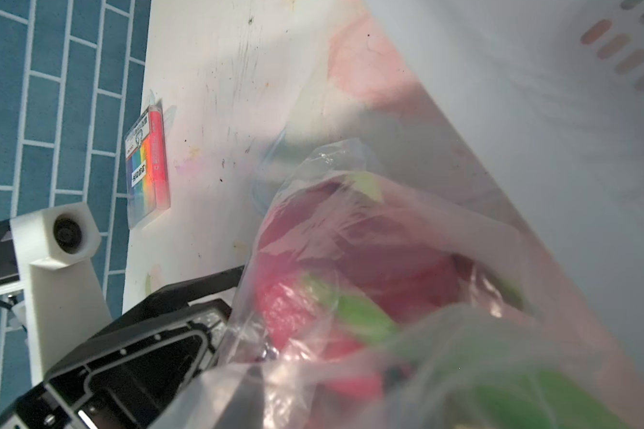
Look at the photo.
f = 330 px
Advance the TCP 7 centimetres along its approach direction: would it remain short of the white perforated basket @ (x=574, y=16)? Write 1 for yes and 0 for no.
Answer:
1
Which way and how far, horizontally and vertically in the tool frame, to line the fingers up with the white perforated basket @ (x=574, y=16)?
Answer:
11.9 centimetres to the right and 8.9 centimetres up
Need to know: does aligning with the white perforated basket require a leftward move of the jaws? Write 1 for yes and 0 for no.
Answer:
0
